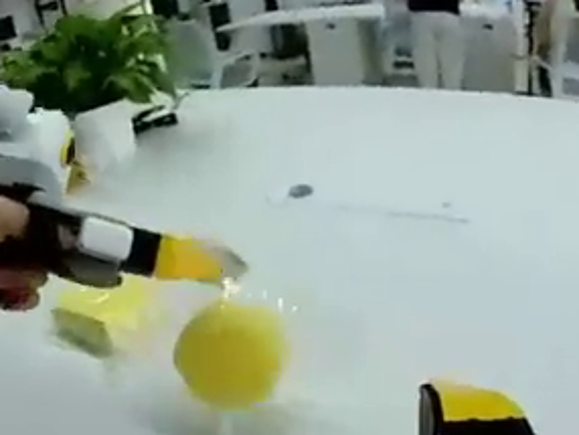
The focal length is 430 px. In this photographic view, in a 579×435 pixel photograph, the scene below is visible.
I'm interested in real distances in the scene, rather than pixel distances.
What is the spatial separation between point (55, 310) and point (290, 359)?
24.1 cm

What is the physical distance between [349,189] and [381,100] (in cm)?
46.3

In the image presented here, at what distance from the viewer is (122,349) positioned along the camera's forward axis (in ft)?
1.255

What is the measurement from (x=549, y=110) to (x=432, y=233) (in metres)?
0.620

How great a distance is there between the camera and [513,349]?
0.339 metres

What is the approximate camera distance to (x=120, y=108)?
0.787 meters

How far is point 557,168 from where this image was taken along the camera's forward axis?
610mm

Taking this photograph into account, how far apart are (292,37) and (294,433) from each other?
464.9 cm

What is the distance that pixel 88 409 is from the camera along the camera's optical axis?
0.318 m

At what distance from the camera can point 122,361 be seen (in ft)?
1.209

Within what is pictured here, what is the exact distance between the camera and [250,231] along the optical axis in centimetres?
55.4

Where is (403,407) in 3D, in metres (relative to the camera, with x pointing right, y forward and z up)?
(0.097, 0.309, -0.148)

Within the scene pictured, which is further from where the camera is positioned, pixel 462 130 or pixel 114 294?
pixel 462 130

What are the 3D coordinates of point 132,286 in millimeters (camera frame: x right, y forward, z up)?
(-157, 408, -71)

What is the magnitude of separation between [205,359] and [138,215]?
1.318ft

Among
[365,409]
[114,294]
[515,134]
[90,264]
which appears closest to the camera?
[90,264]

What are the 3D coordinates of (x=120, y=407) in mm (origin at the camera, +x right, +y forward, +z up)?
(-138, 322, -167)

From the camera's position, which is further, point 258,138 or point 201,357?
point 258,138

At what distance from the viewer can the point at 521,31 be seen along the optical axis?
277.8cm

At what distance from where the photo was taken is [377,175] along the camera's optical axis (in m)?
0.654

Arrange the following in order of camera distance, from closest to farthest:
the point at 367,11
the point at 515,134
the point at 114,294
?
the point at 114,294, the point at 515,134, the point at 367,11

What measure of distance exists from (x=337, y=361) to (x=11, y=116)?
1.050 feet

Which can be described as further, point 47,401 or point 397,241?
point 397,241
